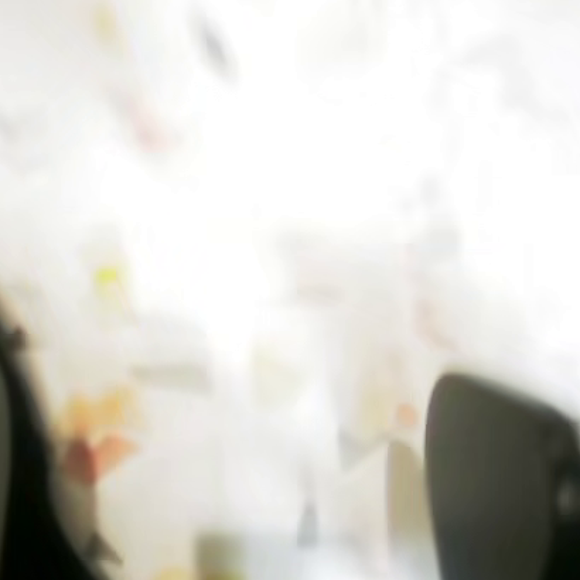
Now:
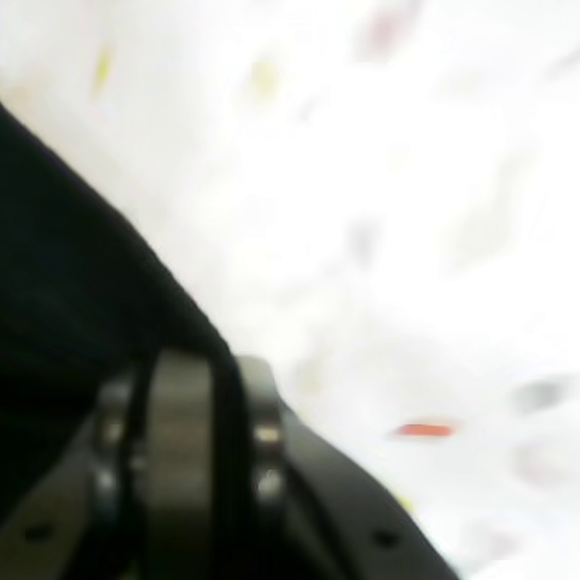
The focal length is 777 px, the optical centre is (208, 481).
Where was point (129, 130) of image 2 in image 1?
out of view
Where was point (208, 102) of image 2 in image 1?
out of view
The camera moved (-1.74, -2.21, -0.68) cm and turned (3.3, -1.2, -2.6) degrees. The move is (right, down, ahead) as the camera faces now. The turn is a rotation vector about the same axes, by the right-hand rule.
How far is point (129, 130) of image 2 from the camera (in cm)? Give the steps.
Match in image 1: out of view, so can't triangulate
Depth ≈ 16.4 cm
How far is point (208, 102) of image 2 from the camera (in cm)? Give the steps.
Match in image 1: out of view, so can't triangulate
Depth ≈ 16.1 cm
